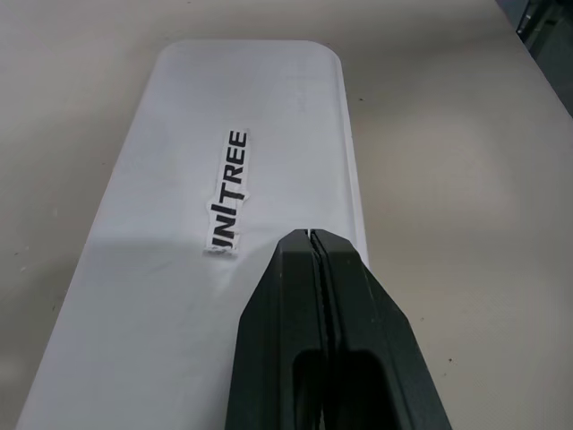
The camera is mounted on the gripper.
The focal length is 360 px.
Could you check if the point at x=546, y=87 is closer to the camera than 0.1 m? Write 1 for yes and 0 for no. 0
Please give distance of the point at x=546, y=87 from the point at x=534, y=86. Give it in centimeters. 0.7 cm
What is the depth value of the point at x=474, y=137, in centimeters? 17.8 cm
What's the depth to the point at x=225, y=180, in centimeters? 11.6 cm
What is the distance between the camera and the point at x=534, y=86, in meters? 0.207 m
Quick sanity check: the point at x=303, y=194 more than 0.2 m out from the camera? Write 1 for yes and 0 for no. 0
